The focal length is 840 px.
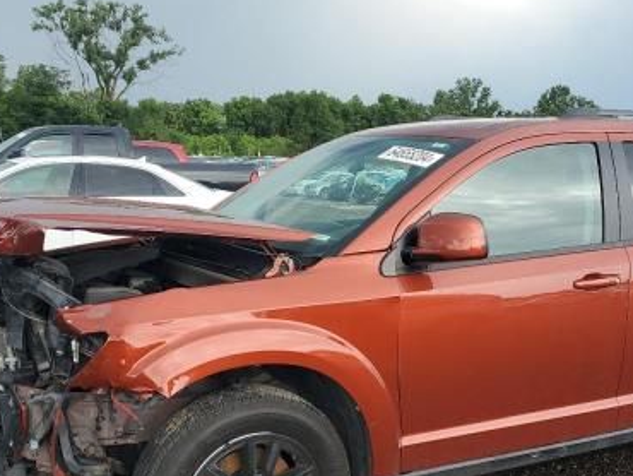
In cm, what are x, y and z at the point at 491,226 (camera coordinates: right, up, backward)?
(72, 5, -342)

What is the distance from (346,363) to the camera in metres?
3.06

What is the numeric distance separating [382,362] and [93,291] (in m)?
1.08

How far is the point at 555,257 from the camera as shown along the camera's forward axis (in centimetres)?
350

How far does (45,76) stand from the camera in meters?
57.8

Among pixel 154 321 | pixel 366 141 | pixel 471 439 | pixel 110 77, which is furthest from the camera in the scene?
pixel 110 77

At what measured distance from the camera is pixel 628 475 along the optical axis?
421 centimetres

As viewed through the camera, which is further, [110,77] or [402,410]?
[110,77]

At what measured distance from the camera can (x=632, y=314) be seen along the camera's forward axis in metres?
3.59

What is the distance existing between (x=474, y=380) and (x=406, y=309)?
0.44 meters

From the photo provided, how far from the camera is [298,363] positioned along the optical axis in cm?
298

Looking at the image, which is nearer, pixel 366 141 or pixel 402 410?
pixel 402 410

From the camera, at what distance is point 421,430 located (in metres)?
3.26

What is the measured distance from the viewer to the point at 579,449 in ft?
11.9

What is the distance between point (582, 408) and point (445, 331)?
0.84 meters

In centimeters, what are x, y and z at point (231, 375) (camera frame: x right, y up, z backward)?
(-31, -51, -309)

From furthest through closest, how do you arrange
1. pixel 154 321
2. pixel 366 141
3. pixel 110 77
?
pixel 110 77, pixel 366 141, pixel 154 321

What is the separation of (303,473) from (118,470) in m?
0.65

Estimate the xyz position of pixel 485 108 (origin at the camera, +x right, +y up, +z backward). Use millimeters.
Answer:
(13136, 10029, -65063)

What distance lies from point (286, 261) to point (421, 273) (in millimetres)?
522

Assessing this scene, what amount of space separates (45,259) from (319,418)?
1.15 metres

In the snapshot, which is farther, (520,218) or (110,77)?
(110,77)

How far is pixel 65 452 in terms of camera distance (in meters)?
2.80
